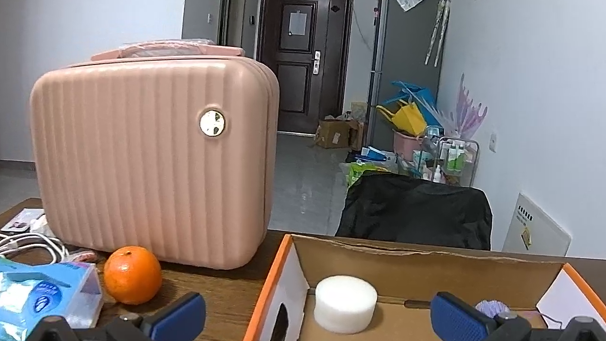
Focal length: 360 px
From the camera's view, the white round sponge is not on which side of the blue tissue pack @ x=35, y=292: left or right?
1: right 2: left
2
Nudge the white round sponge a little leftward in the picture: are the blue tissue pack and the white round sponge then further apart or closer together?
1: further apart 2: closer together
2
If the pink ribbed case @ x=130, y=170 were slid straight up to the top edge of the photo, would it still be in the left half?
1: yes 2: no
1
